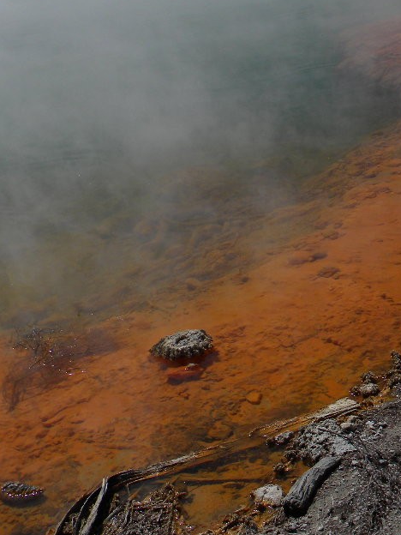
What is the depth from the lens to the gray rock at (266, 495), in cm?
441.4
